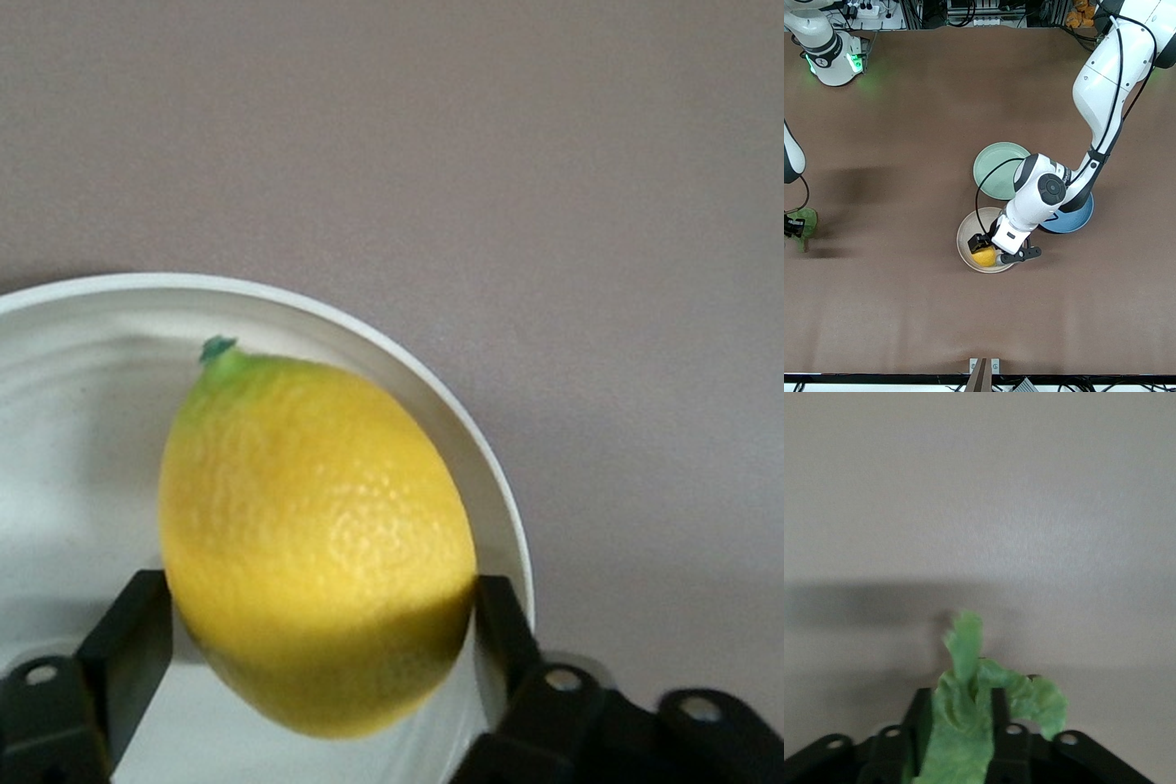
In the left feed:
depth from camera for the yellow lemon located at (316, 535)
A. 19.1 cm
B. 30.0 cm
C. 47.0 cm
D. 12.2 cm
D
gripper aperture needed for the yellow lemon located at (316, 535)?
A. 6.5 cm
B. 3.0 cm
A
